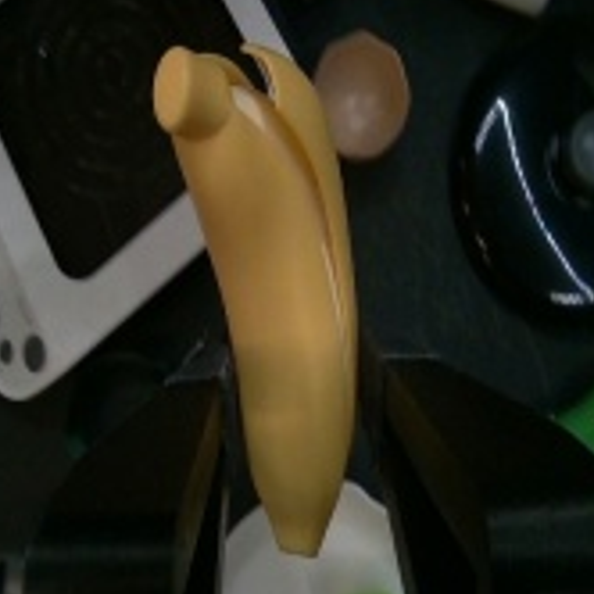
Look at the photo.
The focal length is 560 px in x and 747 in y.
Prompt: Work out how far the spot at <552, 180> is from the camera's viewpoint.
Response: About 276 mm.

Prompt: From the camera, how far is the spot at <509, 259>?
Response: About 278 mm.

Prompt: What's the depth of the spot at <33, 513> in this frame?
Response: About 278 mm.

